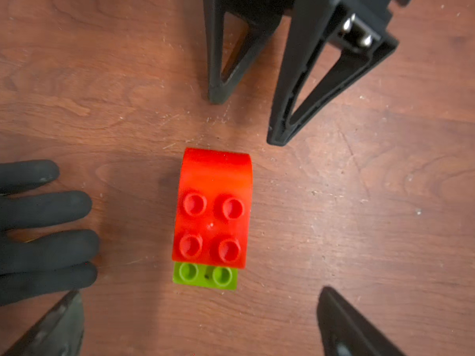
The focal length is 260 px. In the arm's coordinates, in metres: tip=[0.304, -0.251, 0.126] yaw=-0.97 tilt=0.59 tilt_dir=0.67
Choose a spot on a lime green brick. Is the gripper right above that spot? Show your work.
Lime green brick: at (194, 274)
Spot straight below the gripper: (206, 271)
Error right in the image ≈ -0.006 m
Error up in the image ≈ -0.005 m
Image right, in the arm's axes = (cos(yaw), sin(yaw)) = (cos(-0.97), sin(-0.97)) = (0.565, -0.825)
Image up, in the arm's axes = (-sin(yaw), cos(yaw)) = (0.825, 0.565)
Move = error right * image right + error up * image up = -0.006 * (0.565, -0.825) + (-0.005) * (0.825, 0.565) = (-0.008, 0.002) m
Goal = tip + move = (0.304, -0.251) + (-0.008, 0.002) = (0.296, -0.249) m
Distance to move = sqrt((-0.008)^2 + 0.002^2) = 0.008 m
Lined up (within 0.02 m)? 0.008 < 0.02, so yes
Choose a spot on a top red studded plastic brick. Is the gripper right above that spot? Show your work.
Top red studded plastic brick: at (215, 173)
Spot straight below the gripper: (206, 271)
Error right in the image ≈ 0.005 m
Error up in the image ≈ 0.040 m
Image right, in the arm's axes = (cos(yaw), sin(yaw)) = (cos(-0.97), sin(-0.97)) = (0.565, -0.825)
Image up, in the arm's axes = (-sin(yaw), cos(yaw)) = (0.825, 0.565)
Move = error right * image right + error up * image up = 0.005 * (0.565, -0.825) + 0.040 * (0.825, 0.565) = (0.036, 0.018) m
Goal = tip + move = (0.304, -0.251) + (0.036, 0.018) = (0.340, -0.233) m
Distance to move = sqrt(0.036^2 + 0.018^2) = 0.040 m
Lined up (within 0.02 m)? 0.040 >= 0.02, so no
